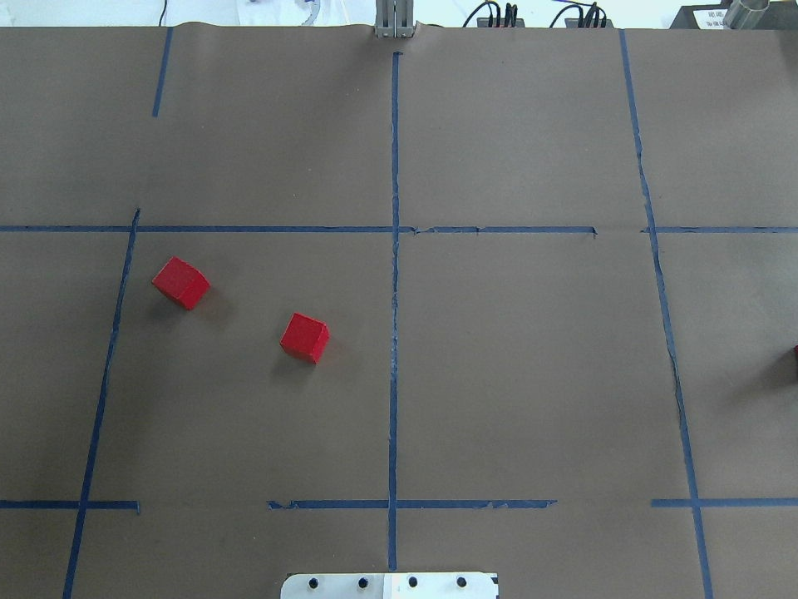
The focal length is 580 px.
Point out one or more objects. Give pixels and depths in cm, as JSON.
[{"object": "aluminium frame post", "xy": [394, 19], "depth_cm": 99.1}]
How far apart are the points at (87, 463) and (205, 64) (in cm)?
67.1
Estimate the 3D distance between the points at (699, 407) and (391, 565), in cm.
46.7
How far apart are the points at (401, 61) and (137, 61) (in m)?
0.462
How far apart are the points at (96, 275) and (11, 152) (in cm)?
27.9
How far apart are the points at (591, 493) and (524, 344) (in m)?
0.216
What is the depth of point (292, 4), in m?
1.200
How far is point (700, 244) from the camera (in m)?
0.894
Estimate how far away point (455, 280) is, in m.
0.870
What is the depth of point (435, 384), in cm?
81.6
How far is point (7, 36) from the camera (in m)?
1.025
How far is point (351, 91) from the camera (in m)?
0.990
